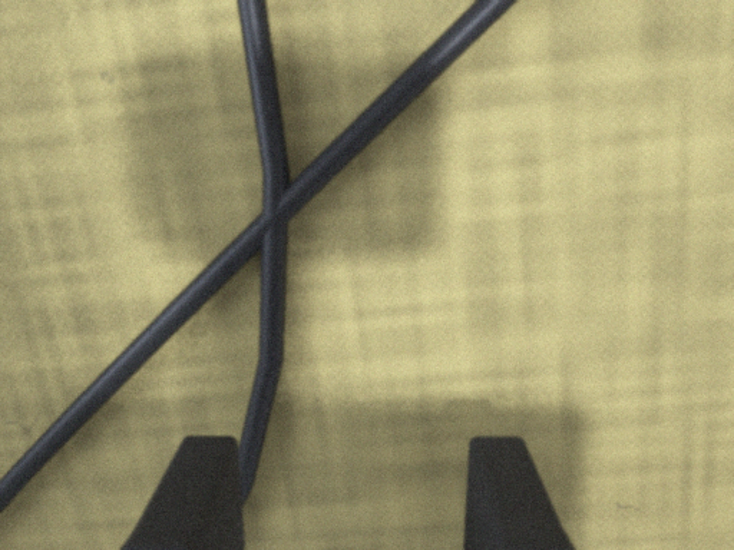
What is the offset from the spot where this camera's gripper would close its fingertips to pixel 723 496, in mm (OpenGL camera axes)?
(74, -8, -20)

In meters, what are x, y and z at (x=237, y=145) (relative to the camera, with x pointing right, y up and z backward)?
(-0.023, 0.023, -0.107)

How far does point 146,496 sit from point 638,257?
0.361ft

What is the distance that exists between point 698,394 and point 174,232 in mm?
105

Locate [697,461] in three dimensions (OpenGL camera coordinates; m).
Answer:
(0.066, -0.037, -0.120)

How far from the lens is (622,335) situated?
11.3cm

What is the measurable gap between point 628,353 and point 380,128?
0.207ft

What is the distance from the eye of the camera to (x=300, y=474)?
0.125 metres

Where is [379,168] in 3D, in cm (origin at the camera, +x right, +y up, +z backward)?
(0.2, 1.9, -10.7)

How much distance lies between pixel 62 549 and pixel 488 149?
124 millimetres

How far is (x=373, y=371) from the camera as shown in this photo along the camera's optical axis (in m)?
0.118

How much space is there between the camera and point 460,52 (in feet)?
0.321

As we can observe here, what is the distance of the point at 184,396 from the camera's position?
12.1 cm

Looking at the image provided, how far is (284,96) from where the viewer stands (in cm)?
10.4

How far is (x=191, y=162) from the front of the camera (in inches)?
4.26

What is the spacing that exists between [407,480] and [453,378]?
2.5 cm

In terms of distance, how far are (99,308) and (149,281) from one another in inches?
0.47

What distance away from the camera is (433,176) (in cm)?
10.7

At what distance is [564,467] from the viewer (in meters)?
0.121

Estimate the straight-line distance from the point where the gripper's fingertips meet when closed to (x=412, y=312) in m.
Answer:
0.034
